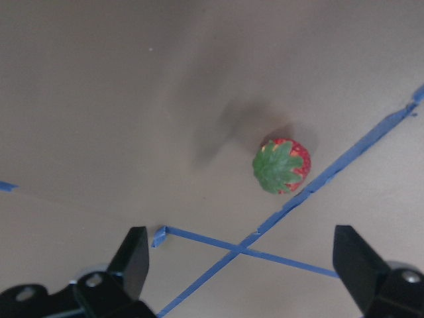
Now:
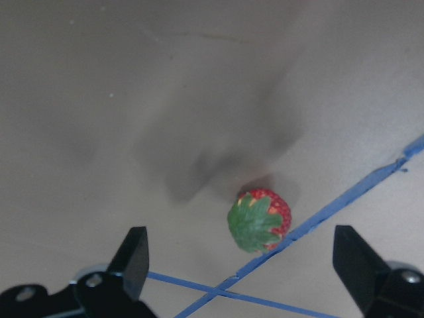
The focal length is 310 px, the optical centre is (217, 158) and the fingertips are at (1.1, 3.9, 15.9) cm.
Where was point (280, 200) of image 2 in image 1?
[300, 146]
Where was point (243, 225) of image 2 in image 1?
[268, 167]
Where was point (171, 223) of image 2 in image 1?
[198, 178]
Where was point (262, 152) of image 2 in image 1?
[283, 101]
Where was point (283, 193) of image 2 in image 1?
[303, 142]
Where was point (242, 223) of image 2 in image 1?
[267, 165]
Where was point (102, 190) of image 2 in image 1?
[137, 144]
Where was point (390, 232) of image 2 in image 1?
[402, 183]
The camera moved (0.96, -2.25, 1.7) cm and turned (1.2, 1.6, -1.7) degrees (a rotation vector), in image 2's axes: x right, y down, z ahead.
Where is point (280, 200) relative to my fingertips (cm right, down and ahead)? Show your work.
Match in image 1: (300, 146)
Lens distortion: small
Corrected for the turn = (300, 146) rotated by (-1.2, -1.6, 1.7) degrees = (291, 155)
Shift in y = 155 - 200 = -45 px
Pixels from centre = 155 - 158 = -3 px
Depth = (focal length * move down - pixels from centre * move ahead) / shift = (310 * (-2.25) - (-3) * 1.7) / (-45) = (-697.5 - (-5.1)) / (-45) = -692.4 / (-45) = 15.4 cm
Right of the camera = (x - centre x) * depth / focal length = (280 - 217) * 15.4 / 310 = 3.1 cm
Down from the camera = (y - centre y) * depth / focal length = (200 - 158) * 15.4 / 310 = 2.1 cm
From the fingertips = (right, down, depth) - fingertips = (3.1, 2.1, 15.4) - (1.1, 3.9, 15.9) = (2.0, -1.8, -0.5) cm
Between the fingers? maybe
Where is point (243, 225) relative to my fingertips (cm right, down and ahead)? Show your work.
Match in image 1: (268, 167)
Lens distortion: small
Corrected for the turn = (268, 167) rotated by (-1.2, -1.6, 1.7) degrees = (259, 175)
Shift in y = 175 - 225 = -50 px
Pixels from centre = 175 - 158 = 17 px
Depth = (focal length * move down - pixels from centre * move ahead) / shift = (310 * (-2.25) - 17 * 1.7) / (-50) = (-697.5 - 28.9) / (-50) = -726.4 / (-50) = 14.5 cm
Right of the camera = (x - centre x) * depth / focal length = (243 - 217) * 14.5 / 310 = 1.2 cm
Down from the camera = (y - centre y) * depth / focal length = (225 - 158) * 14.5 / 310 = 3.1 cm
From the fingertips = (right, down, depth) - fingertips = (1.2, 3.1, 14.5) - (1.1, 3.9, 15.9) = (0.1, -0.8, -1.4) cm
Between the fingers? yes
